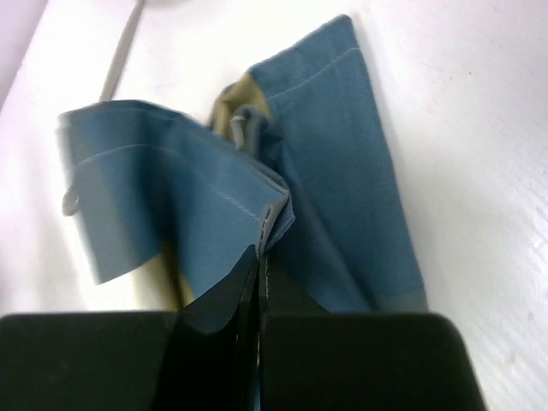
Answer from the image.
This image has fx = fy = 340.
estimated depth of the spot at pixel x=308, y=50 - 20 cm
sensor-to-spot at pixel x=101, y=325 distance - 3 cm
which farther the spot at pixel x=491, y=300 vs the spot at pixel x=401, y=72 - The spot at pixel x=401, y=72
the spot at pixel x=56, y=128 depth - 41 cm
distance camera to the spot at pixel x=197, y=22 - 27 cm
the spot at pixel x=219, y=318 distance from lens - 7 cm
